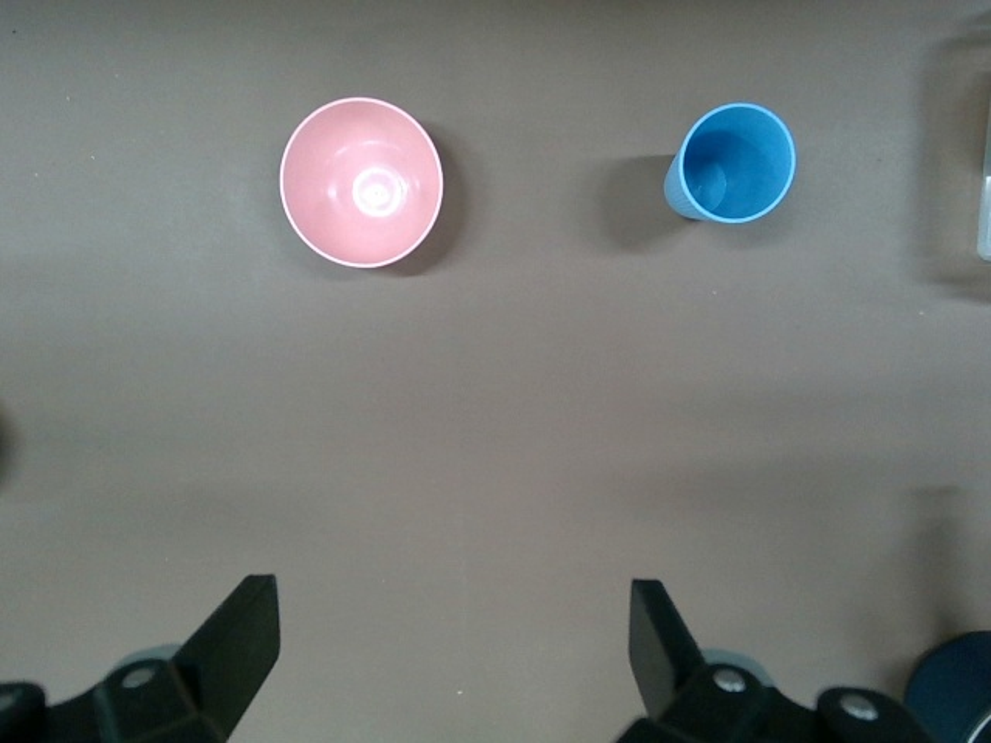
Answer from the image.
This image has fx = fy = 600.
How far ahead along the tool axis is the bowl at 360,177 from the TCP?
39.1 centimetres.
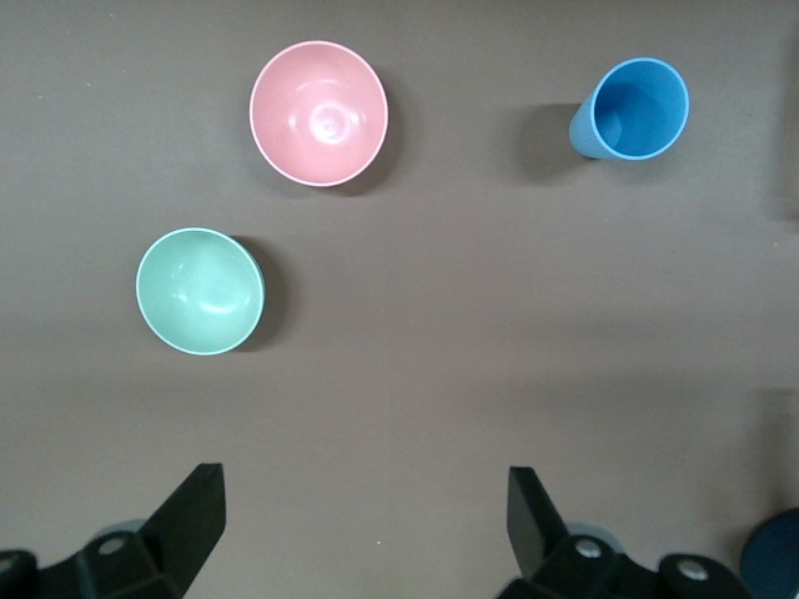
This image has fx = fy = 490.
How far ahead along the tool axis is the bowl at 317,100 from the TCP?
37.0 centimetres.
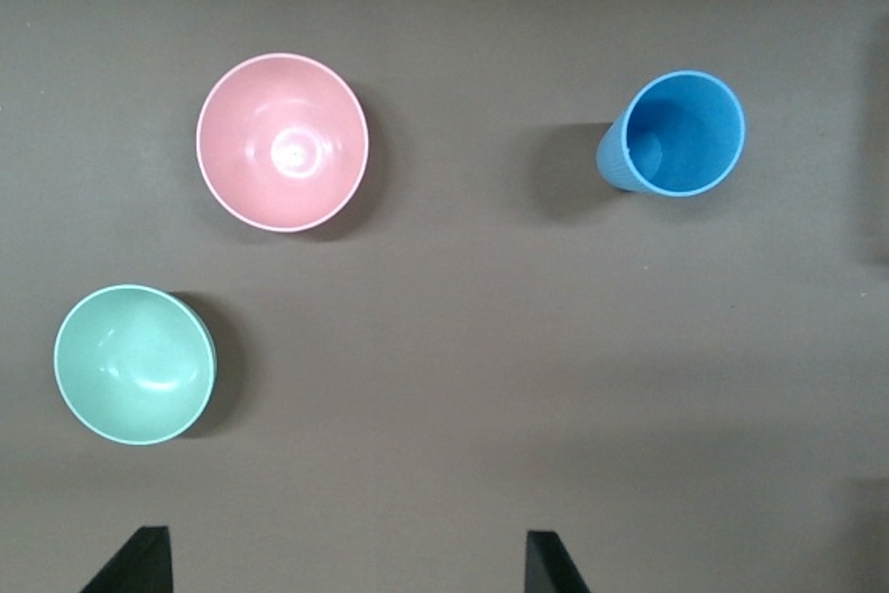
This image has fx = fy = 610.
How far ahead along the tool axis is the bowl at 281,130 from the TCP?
36.8 centimetres.
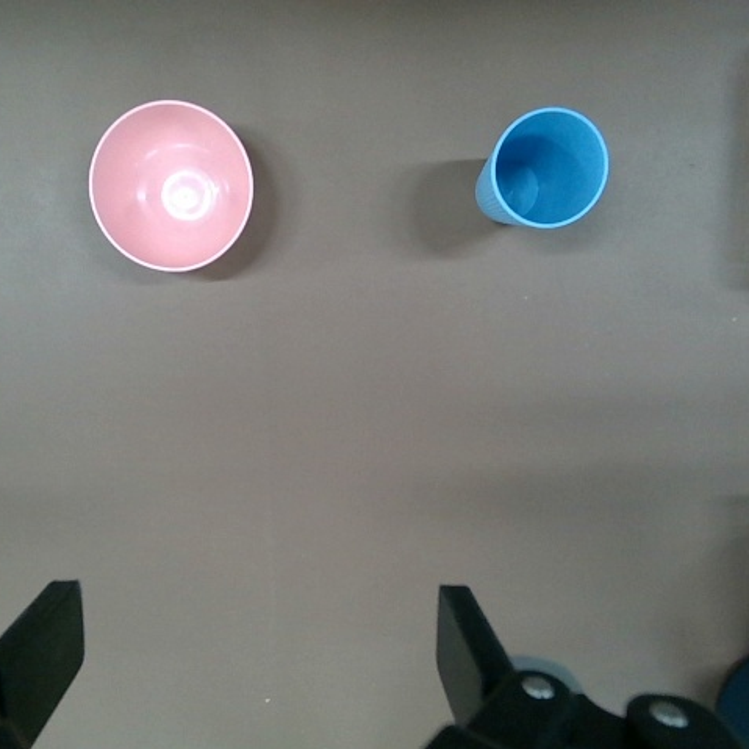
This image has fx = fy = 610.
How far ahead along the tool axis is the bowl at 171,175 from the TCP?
39.2 centimetres.
